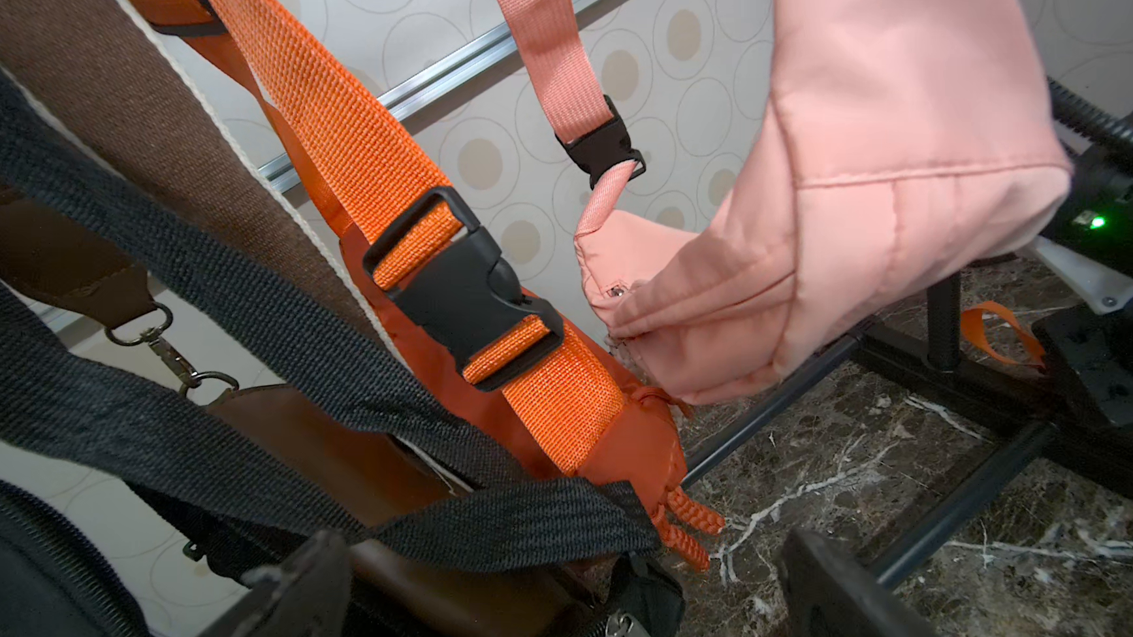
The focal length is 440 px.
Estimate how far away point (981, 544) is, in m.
0.322
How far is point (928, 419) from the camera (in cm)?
40.3
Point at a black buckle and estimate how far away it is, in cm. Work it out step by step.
Pixel: (463, 298)
Opposite edges: (424, 330), (503, 258)
Size in the image = sqrt((503 - 424)**2 + (330 - 258)**2) = 107 px
Physical size ~ 3.5 cm
Depth = focal length * physical size / size in the image = 440 * 3.5 / 107 = 14.4 cm
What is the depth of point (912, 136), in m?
0.094
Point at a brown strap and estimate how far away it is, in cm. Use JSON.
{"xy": [127, 88], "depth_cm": 12.0}
